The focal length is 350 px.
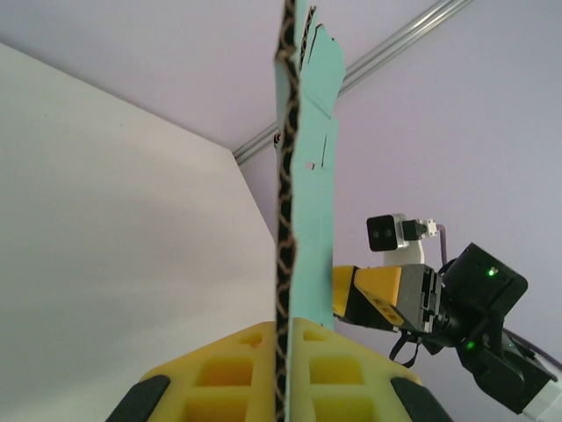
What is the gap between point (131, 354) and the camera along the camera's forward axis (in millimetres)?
356

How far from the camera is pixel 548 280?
68.7 cm

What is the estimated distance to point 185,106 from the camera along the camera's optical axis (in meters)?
0.70

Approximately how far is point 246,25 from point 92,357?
1.780 ft

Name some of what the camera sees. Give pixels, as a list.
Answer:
- paper box (316,176)

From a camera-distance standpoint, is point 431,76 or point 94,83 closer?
point 94,83

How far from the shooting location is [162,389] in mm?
60

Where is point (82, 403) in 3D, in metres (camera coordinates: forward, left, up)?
(0.292, 0.168, -0.164)

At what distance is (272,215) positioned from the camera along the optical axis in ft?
2.98

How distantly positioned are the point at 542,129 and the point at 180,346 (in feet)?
2.57

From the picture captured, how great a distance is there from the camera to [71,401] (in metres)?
0.29

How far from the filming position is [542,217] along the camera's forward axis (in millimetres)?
692

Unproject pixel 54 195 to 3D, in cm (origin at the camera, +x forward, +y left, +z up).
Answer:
(38.1, 24.9, 1.7)

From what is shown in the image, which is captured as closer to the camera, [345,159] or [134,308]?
[134,308]

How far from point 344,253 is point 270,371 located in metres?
0.77

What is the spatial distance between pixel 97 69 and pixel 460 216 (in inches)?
29.57

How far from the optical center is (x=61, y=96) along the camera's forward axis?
0.47 metres

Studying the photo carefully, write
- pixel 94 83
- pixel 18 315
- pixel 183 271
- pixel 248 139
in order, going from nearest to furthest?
pixel 18 315 → pixel 183 271 → pixel 94 83 → pixel 248 139
